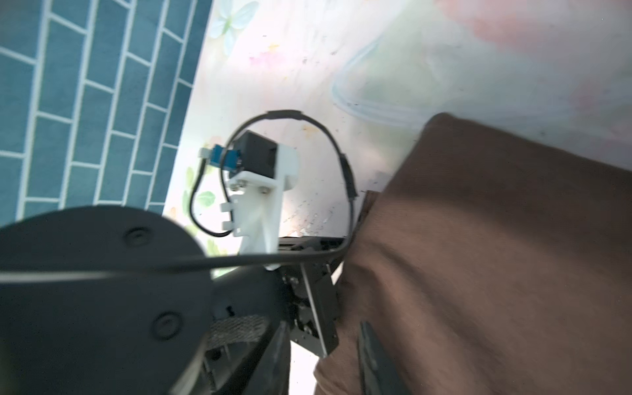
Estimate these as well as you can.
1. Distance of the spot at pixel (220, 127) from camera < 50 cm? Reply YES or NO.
YES
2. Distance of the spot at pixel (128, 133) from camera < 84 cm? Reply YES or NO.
YES
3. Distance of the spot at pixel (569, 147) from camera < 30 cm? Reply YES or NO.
YES
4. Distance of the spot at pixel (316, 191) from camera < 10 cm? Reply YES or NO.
NO
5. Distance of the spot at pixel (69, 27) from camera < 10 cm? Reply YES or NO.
NO
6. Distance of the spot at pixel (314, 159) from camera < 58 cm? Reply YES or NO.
YES
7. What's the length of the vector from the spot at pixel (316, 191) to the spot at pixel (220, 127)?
22.5 cm
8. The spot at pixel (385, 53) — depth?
23.5 cm
